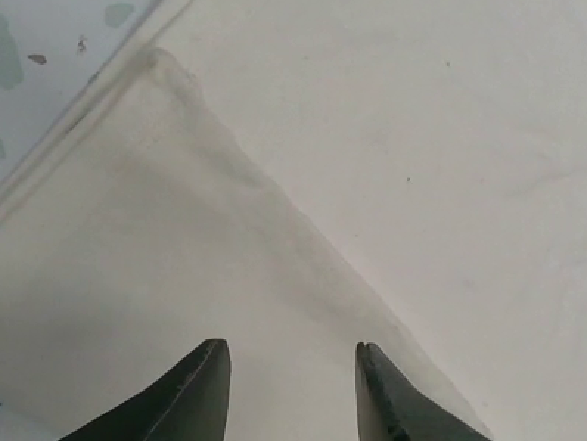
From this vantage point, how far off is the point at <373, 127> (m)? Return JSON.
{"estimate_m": 0.263}
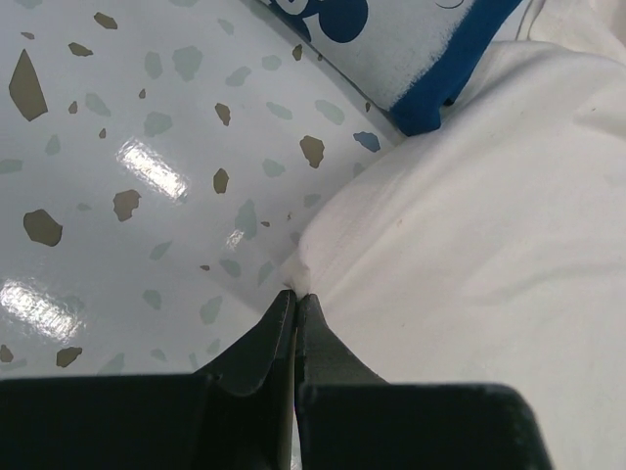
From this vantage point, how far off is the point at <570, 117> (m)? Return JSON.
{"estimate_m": 0.286}
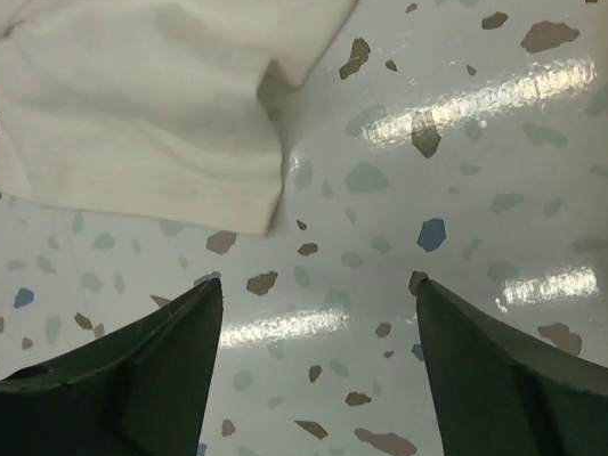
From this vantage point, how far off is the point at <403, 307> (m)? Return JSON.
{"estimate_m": 0.211}
